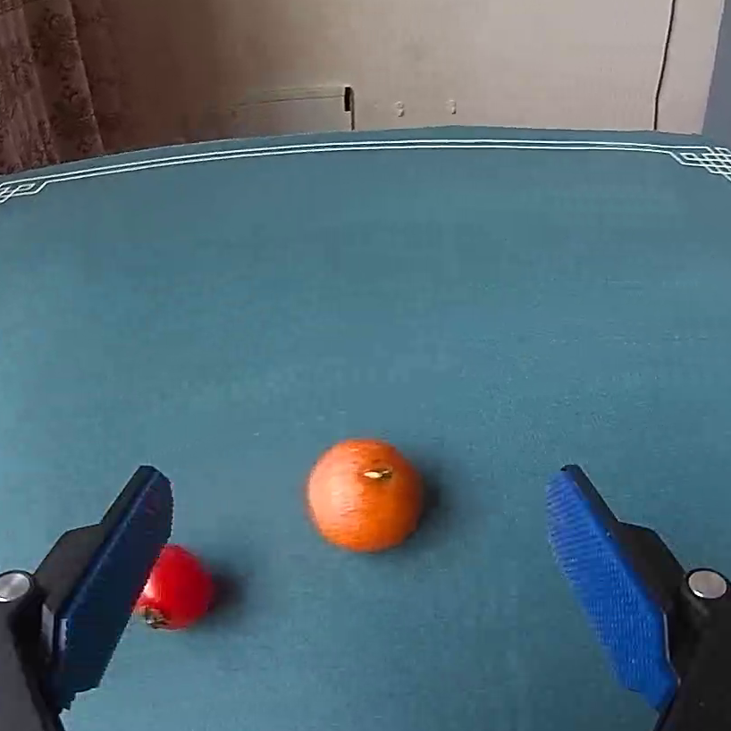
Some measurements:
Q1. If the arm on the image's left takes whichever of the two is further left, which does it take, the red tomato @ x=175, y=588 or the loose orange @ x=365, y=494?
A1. The red tomato.

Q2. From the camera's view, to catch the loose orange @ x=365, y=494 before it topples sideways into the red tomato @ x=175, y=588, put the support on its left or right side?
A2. Left.

